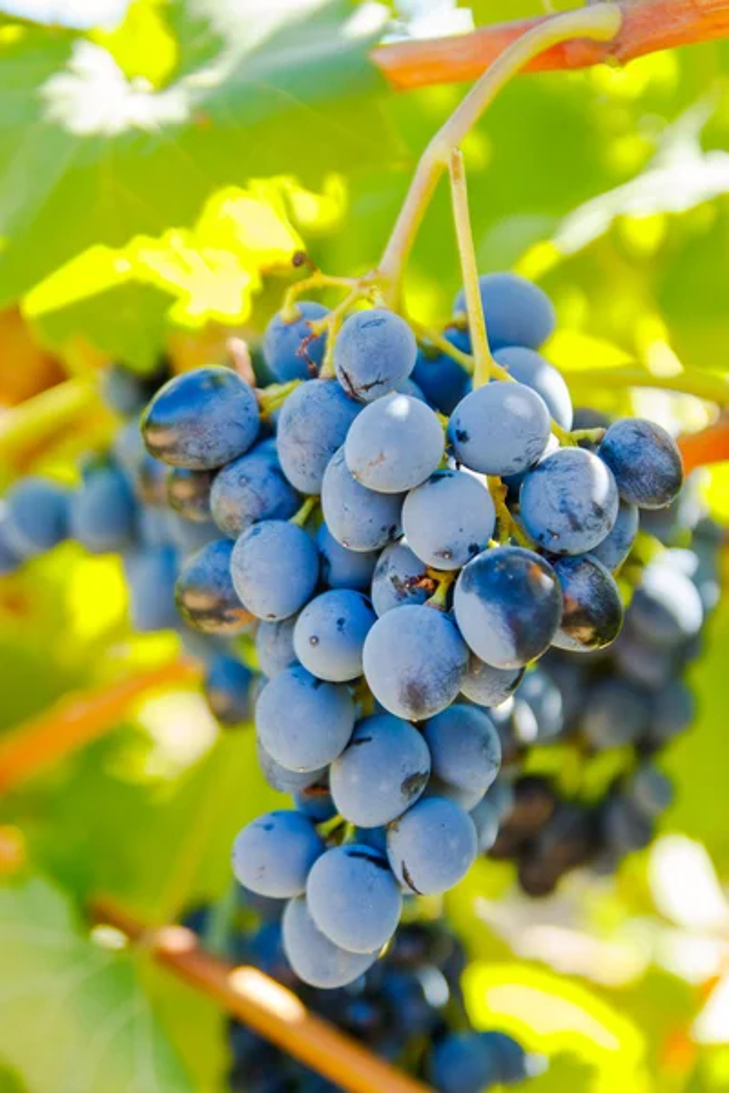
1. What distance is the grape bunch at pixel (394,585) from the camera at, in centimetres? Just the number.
30.5
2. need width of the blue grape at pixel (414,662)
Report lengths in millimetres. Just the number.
16
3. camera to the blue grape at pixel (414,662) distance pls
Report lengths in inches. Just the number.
11.4
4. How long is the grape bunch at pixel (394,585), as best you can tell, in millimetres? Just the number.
123
